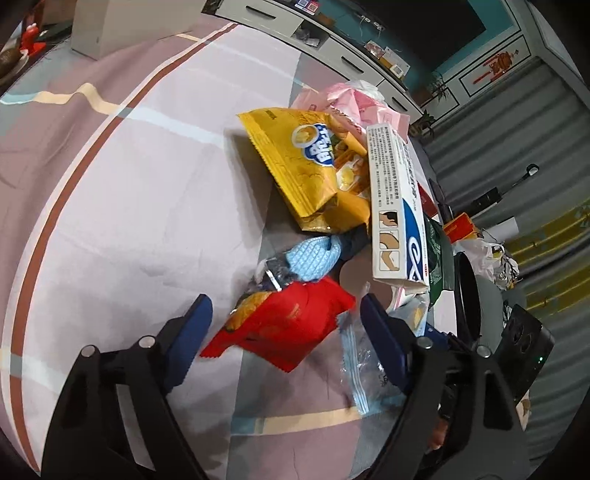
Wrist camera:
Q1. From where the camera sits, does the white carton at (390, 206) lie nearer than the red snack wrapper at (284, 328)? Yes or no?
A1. no

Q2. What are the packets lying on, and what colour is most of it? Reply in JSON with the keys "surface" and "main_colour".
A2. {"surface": "striped patterned cloth", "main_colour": "pale pinkish grey"}

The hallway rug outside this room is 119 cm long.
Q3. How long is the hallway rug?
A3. 119 cm

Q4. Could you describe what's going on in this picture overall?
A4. A black two-fingered gripper reaches toward a pile of packets, boxes and other small items on a striped, patterned cloth. Bright yellow and red wrappers stand out in the pile. Behind it are a white cabinet with drawers, a dark screen on a teal wall and grey curtains.

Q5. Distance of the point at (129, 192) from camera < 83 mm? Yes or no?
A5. no

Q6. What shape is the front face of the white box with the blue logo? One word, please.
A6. Rectangular

